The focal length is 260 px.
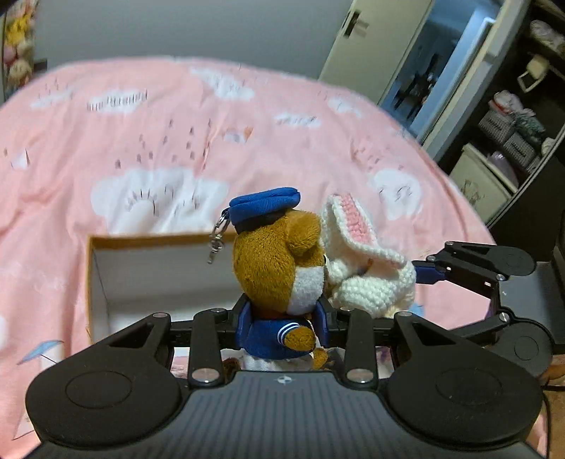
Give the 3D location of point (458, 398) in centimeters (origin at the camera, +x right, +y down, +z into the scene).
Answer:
(4.1, 3.8, 4.2)

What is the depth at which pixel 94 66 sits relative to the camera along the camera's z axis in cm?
62.6

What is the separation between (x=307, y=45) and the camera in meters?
1.683

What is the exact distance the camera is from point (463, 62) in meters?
1.986

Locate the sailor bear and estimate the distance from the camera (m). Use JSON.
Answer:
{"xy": [279, 267], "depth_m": 0.124}

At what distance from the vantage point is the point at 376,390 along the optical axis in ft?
0.180

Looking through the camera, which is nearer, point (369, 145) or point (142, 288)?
point (142, 288)

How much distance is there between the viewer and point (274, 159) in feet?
1.483

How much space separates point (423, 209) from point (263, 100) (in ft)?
1.976

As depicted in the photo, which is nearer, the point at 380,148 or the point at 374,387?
the point at 374,387

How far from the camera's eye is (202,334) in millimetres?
83

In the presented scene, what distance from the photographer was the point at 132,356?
0.059 m

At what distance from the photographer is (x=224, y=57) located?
158.4 centimetres

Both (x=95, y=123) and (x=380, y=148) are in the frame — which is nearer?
(x=95, y=123)

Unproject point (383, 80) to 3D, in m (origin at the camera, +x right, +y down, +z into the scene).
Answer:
(0.950, -1.486, 2.073)

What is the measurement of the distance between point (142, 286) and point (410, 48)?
2.764 meters

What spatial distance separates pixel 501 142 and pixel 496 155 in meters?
0.120

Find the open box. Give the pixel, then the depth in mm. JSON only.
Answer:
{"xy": [105, 282], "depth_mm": 218}

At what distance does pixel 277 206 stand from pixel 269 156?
0.355 metres
